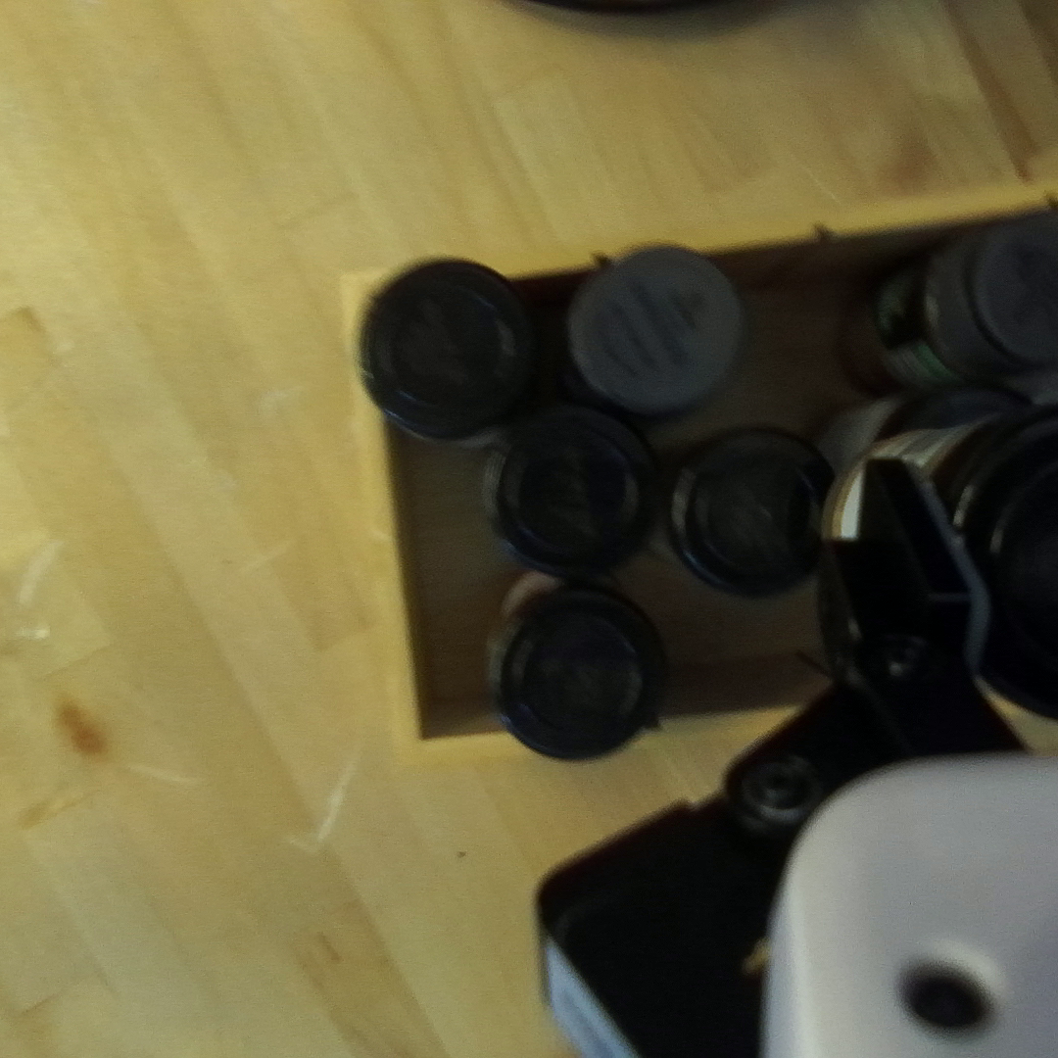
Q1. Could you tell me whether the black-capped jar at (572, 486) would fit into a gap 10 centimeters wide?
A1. Yes

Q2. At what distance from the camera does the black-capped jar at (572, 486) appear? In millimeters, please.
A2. 250

